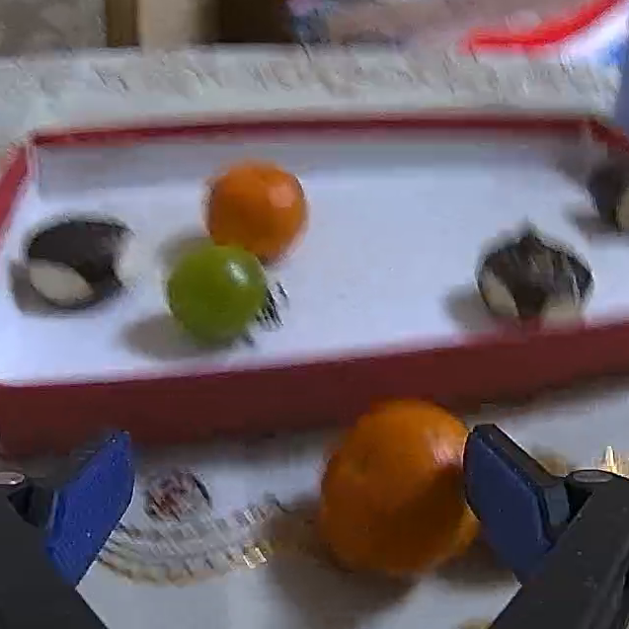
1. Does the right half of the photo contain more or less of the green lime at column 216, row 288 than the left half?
less
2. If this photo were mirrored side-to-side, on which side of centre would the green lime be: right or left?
right
